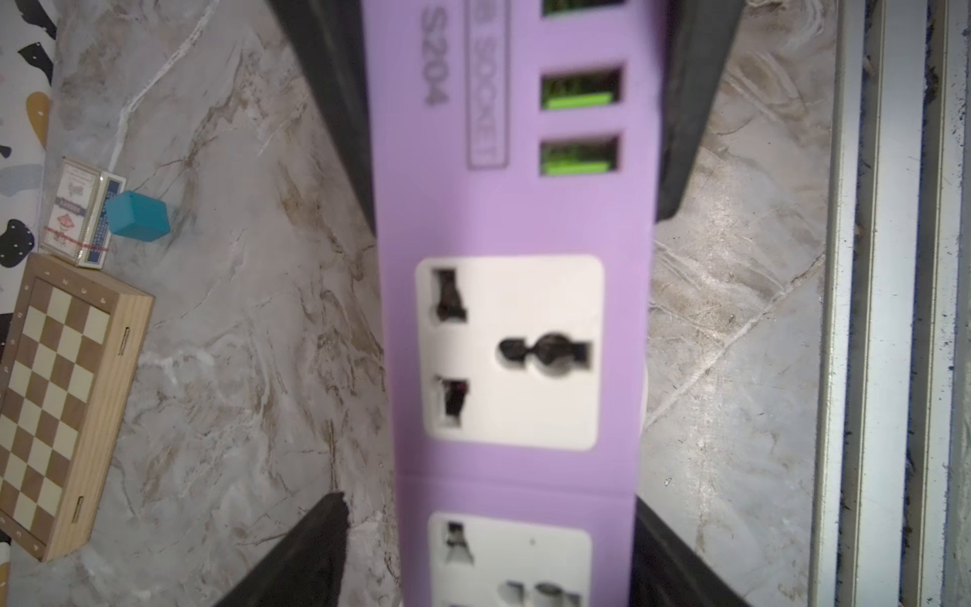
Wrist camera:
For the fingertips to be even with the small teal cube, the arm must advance 24.2 centimetres.
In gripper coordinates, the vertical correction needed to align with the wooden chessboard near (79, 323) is 5.2 centimetres down.
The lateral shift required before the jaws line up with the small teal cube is 30.0 centimetres left.
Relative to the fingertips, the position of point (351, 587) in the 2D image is lower.
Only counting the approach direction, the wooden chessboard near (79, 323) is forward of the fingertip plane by 20.4 centimetres.
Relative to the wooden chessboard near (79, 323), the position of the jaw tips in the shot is lower.
